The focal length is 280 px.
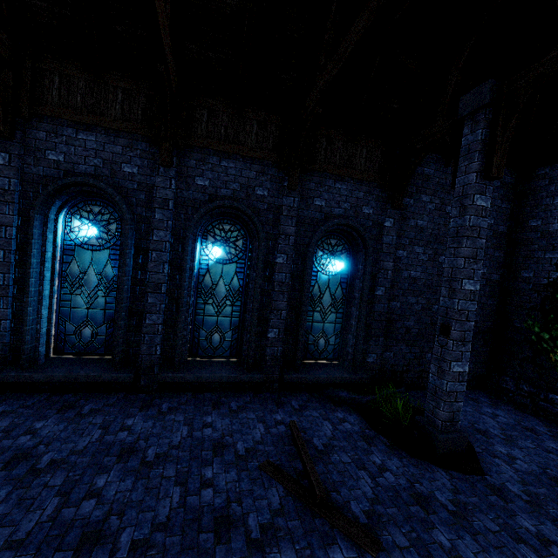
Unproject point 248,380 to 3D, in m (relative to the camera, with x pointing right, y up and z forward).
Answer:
(-0.76, -2.50, 6.86)

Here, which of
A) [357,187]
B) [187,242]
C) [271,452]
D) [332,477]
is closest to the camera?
[332,477]

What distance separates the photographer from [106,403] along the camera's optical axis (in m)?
6.02

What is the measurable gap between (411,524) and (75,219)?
8428mm

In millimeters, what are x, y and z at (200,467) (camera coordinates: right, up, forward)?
(-1264, -3023, 4469)

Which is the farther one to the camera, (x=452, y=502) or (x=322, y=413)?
(x=322, y=413)

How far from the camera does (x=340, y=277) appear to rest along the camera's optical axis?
810 centimetres

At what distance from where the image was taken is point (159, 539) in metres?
3.29

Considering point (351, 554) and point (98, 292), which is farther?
point (98, 292)

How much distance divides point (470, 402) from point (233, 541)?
777 cm

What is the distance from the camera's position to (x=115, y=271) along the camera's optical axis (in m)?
6.66

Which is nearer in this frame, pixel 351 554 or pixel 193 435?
pixel 351 554

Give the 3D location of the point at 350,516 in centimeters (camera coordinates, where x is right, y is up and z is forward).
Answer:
(100, -330, 387)

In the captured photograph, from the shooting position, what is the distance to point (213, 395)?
22.6ft

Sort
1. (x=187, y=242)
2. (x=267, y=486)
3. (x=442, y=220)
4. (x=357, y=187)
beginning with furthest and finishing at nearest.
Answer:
(x=442, y=220)
(x=357, y=187)
(x=187, y=242)
(x=267, y=486)

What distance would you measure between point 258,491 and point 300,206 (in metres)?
5.99

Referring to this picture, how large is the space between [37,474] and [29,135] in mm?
6240

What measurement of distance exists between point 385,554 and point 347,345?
192 inches

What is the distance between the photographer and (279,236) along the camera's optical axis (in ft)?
23.3

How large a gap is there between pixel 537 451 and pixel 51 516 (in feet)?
28.7

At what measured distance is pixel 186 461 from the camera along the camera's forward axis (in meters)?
4.57

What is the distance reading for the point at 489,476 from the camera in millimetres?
5008

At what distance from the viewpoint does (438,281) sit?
847cm
